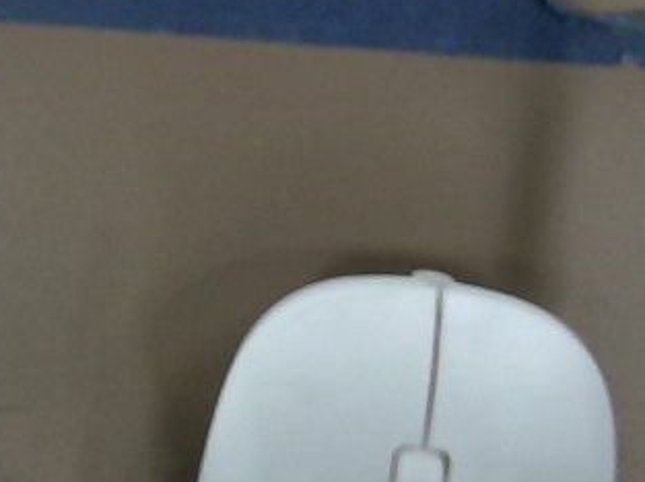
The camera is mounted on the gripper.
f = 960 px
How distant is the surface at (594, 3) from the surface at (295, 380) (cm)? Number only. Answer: 6.3
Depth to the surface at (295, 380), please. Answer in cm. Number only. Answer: 12.6
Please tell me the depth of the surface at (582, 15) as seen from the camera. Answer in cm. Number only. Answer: 12.7
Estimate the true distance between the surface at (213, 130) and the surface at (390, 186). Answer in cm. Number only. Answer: 2.5
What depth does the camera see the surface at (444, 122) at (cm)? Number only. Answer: 13.0
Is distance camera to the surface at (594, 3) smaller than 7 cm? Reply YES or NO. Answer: NO.
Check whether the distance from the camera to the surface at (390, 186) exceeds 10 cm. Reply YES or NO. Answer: YES.
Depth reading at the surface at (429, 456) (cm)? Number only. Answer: 12.6
